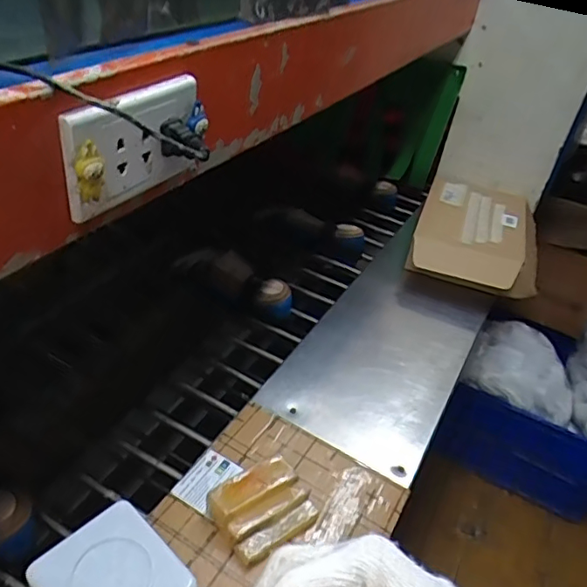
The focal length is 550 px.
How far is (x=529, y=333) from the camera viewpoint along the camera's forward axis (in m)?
1.591

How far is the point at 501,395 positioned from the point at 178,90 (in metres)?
1.361

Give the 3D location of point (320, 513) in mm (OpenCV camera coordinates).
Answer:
(30, 251, 625)

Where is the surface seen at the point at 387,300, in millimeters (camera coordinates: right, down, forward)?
(178, 12, 1036)

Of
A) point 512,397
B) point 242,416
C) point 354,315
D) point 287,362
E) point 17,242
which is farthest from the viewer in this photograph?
point 512,397

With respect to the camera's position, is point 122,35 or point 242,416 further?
point 242,416

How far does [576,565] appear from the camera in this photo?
1.539m

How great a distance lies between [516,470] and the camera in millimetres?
1623

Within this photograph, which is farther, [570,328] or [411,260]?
[570,328]

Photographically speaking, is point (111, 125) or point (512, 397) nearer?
point (111, 125)

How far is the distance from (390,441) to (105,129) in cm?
56.9

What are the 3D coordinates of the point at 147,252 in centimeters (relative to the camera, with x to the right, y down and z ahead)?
(-30.4, -8.4, 113.4)

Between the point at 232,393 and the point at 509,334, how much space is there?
849 millimetres

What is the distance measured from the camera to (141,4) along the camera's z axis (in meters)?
0.379

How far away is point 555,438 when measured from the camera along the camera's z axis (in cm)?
150.9

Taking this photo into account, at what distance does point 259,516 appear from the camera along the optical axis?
1.918ft

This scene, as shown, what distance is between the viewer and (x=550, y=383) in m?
1.516

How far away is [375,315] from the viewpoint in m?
0.978

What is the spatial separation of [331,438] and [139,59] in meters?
0.550

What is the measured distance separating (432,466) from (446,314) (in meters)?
0.856

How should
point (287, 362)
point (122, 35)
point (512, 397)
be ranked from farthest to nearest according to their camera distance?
1. point (512, 397)
2. point (287, 362)
3. point (122, 35)

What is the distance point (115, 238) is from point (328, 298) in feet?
1.504

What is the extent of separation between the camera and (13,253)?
0.324 m
